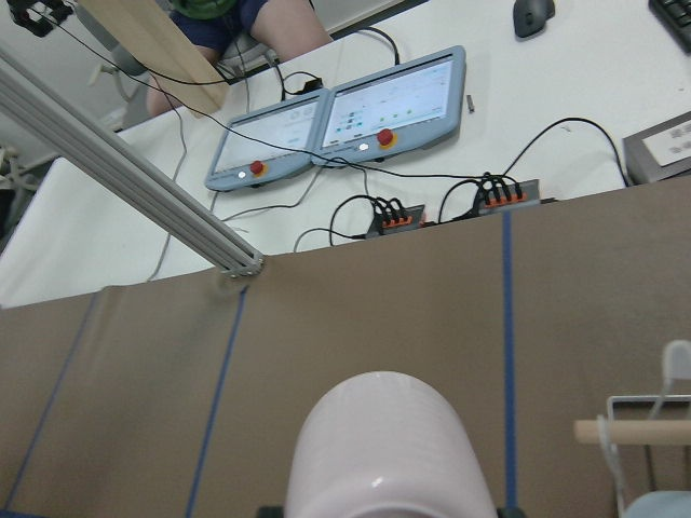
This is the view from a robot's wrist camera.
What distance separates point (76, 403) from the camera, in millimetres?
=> 843mm.
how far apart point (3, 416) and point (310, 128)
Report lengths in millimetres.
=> 807mm.
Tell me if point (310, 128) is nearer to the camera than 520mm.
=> No.
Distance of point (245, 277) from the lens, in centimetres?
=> 78.8cm.
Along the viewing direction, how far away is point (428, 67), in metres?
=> 0.952m.
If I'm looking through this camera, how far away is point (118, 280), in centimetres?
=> 117.1cm.
